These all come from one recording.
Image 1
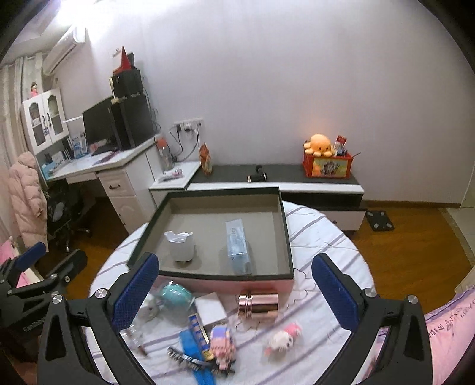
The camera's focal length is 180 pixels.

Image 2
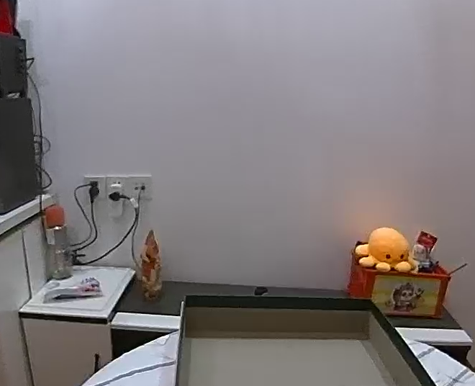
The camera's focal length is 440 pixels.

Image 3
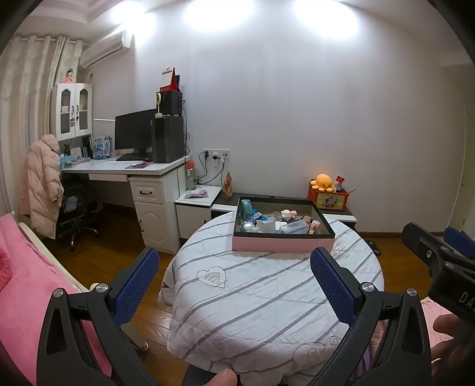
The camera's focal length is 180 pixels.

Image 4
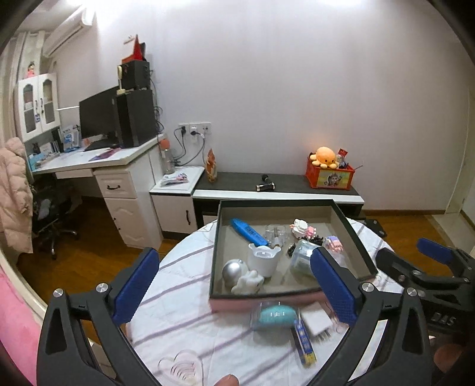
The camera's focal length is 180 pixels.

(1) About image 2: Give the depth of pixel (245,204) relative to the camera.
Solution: 1.552 meters
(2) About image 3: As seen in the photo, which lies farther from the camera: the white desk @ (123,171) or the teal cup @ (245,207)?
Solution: The white desk
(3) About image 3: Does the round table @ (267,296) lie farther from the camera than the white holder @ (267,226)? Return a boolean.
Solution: False
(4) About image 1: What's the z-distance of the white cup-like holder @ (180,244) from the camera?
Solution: 0.309 meters
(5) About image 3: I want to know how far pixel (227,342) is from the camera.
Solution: 0.236 meters
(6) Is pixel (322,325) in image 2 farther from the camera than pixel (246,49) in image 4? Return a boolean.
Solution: False
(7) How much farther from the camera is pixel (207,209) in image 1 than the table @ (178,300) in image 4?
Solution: 0.198 meters
